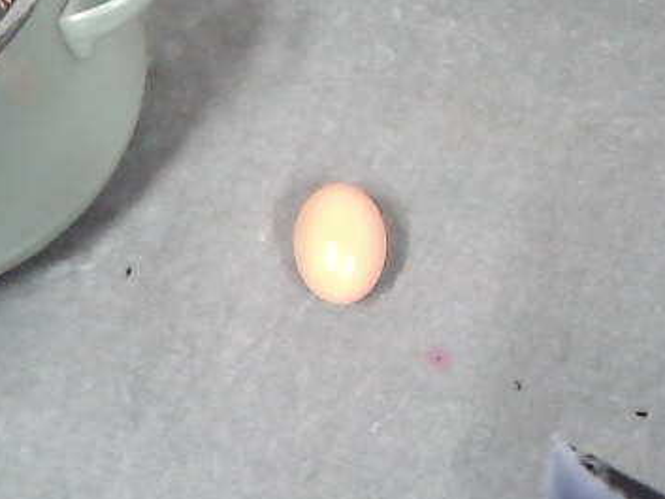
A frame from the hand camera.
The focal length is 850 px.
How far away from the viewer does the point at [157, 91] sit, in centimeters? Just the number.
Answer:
46.3
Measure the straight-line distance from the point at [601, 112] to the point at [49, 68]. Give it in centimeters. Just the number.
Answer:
26.9
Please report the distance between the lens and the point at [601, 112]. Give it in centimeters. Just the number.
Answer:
44.4
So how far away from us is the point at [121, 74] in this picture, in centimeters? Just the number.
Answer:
39.1
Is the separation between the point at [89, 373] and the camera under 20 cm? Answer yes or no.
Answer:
no
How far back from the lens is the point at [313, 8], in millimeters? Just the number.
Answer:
483
